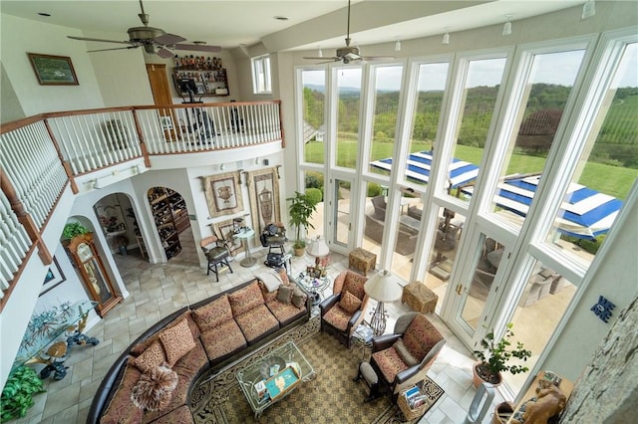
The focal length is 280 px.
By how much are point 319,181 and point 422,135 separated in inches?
124

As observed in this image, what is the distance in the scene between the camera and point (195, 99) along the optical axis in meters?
8.00

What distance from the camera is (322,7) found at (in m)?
4.31

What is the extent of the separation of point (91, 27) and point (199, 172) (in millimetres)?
3328

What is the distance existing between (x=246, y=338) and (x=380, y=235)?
4023mm

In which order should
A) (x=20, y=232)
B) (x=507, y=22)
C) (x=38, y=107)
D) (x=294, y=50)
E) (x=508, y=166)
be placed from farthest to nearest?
(x=294, y=50), (x=38, y=107), (x=508, y=166), (x=507, y=22), (x=20, y=232)

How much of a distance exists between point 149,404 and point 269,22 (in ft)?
20.5

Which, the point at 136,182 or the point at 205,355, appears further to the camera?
the point at 136,182

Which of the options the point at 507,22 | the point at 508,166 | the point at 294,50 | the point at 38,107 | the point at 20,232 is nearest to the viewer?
the point at 20,232

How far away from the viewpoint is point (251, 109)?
6391 mm

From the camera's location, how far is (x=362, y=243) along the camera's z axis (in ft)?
24.2

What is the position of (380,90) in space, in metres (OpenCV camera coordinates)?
(1.27, -2.53, 5.70)

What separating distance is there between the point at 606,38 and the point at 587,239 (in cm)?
210

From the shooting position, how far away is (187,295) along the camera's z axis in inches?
246

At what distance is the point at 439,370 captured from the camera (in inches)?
178

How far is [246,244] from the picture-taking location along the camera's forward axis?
7.31 metres

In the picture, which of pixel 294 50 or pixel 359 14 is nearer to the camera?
pixel 359 14

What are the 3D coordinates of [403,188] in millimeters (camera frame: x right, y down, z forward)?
(1778, -494, 5809)

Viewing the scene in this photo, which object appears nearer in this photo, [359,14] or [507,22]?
[507,22]

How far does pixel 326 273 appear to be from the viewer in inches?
244

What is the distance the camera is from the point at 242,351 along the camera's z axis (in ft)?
15.1

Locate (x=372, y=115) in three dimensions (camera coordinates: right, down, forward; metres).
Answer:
(1.16, -2.09, 5.97)

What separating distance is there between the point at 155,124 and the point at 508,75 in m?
6.32
